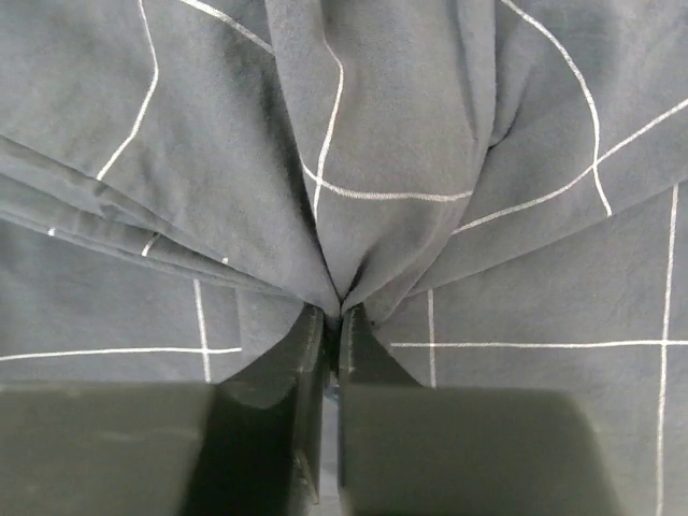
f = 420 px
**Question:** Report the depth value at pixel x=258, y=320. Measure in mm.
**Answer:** 153

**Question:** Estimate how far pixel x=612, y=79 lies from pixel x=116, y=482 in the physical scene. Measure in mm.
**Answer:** 152

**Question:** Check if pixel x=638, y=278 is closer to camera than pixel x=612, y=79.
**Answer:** no

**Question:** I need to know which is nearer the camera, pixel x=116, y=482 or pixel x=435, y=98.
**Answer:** pixel x=116, y=482

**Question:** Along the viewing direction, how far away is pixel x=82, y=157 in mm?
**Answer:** 127

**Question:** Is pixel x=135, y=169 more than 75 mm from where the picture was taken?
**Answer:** yes

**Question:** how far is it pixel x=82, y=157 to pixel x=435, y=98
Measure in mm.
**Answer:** 107

